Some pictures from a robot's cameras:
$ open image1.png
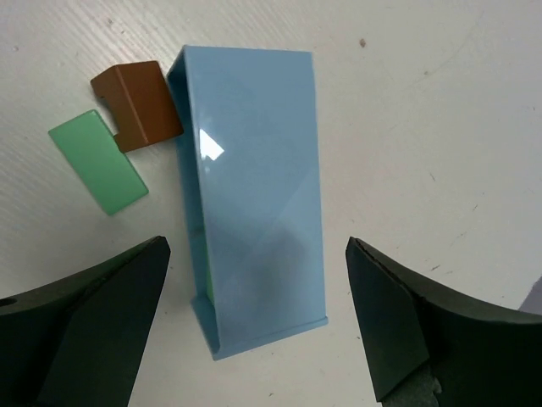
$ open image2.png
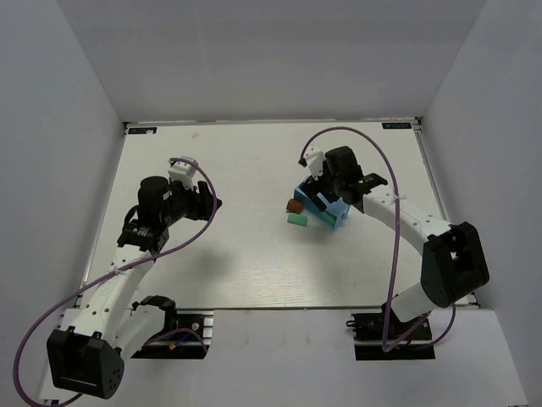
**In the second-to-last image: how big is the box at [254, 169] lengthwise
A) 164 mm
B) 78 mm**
A

